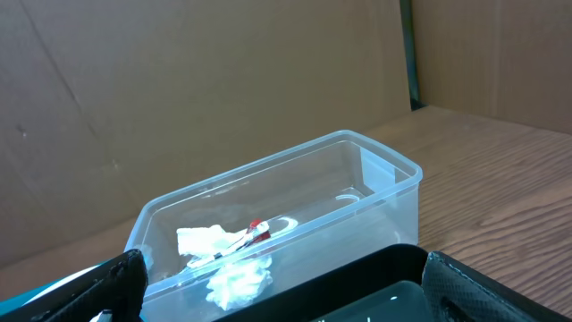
**Question:** how far away is the point at (164, 260) from the camera in this shot
Options: 37 cm | 62 cm
**Answer:** 37 cm

**Question:** how far away is the point at (460, 270) from the camera in this shot
Options: 8 cm | 3 cm | 4 cm
**Answer:** 8 cm

**Question:** how far away is the point at (166, 175) from the camera in this shot
Options: 60 cm | 23 cm | 95 cm | 37 cm
**Answer:** 60 cm

**Question:** how far away is the point at (380, 151) from the camera in this shot
Options: 18 cm | 36 cm | 9 cm | 71 cm
**Answer:** 36 cm

